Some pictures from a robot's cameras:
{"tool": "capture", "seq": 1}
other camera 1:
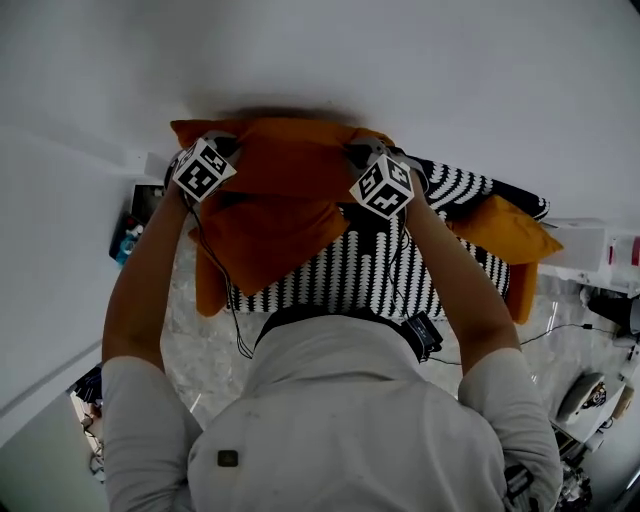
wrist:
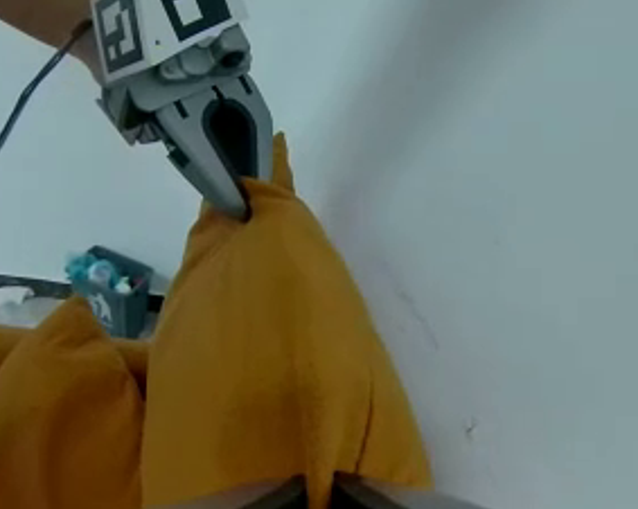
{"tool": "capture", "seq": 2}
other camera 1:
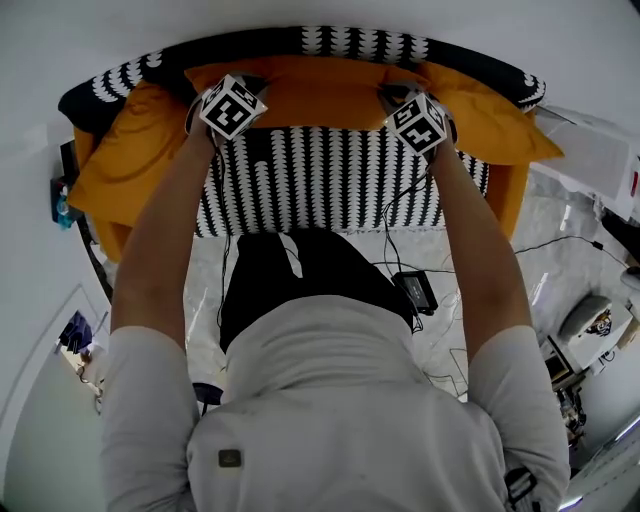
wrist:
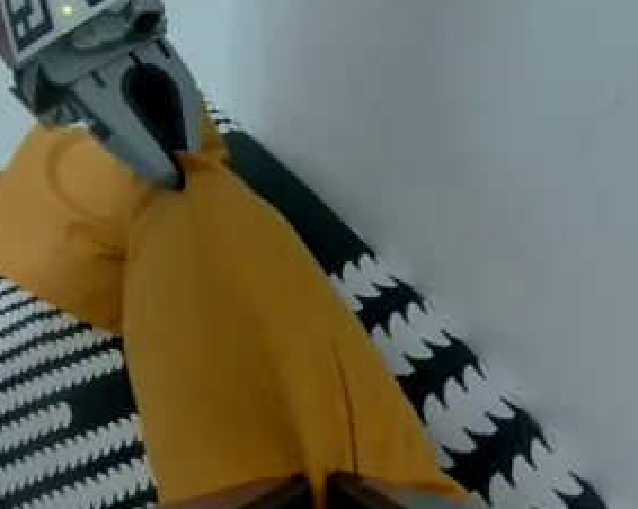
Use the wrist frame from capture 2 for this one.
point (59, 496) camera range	31.2 cm
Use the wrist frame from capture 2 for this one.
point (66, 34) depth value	17.9 cm
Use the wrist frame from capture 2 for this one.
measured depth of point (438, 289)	25.8 cm
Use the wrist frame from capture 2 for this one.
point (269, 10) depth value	38.3 cm
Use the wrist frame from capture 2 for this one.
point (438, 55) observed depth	20.5 cm
